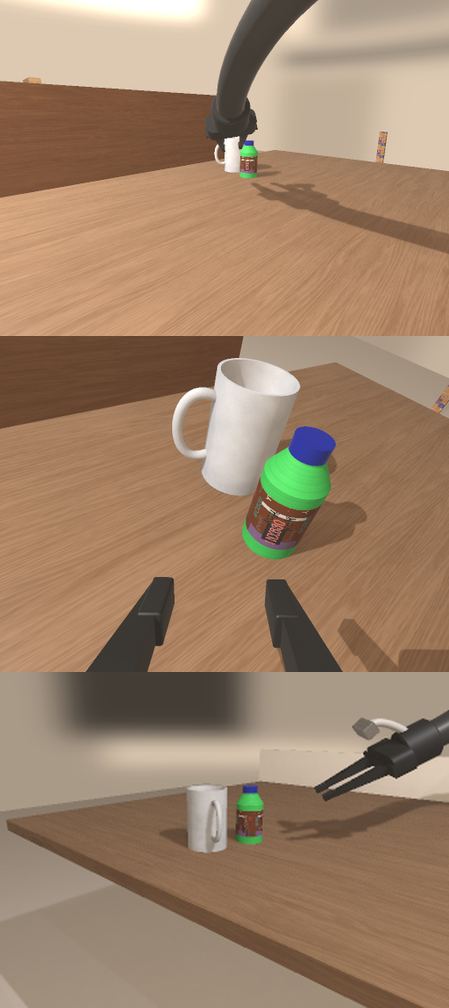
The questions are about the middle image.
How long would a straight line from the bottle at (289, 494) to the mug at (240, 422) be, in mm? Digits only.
85

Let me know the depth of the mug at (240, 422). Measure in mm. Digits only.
253

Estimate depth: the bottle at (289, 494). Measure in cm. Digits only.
20.8

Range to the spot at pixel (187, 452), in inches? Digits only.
11.6

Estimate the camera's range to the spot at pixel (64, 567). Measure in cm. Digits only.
22.2

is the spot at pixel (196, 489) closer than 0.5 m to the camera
yes

